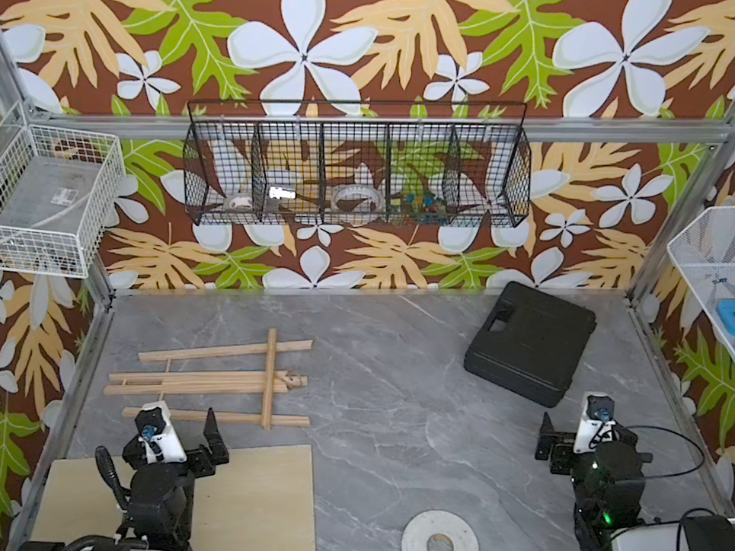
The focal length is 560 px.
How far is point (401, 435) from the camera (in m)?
1.014
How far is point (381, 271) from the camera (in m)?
1.237
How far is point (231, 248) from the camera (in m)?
1.187
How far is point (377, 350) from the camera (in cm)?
113.8
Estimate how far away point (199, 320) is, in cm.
118.8
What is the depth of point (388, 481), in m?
0.954
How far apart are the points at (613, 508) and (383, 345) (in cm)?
54.8
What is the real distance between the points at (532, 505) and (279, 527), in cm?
42.2
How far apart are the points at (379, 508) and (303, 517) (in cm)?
12.6
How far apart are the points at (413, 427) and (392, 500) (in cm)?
14.6
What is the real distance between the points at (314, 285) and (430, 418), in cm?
42.6
